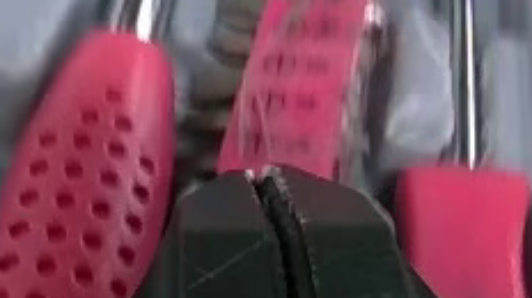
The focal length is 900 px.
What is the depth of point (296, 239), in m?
0.074
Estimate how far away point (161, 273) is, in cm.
7.0
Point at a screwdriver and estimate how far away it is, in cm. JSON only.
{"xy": [466, 248], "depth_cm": 11.9}
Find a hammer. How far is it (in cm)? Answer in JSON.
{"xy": [129, 106], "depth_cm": 12.2}
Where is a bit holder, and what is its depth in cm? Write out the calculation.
Pixel: (299, 42)
Endpoints: (211, 56), (373, 73)
Size in pixels = sqrt((373 - 211)^2 + (73 - 56)^2) = 163 px
Physical size: about 2.5 cm
Distance = focal length * physical size / size in pixels = 900 * 2.5 / 163 = 13.8 cm
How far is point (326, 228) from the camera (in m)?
0.074
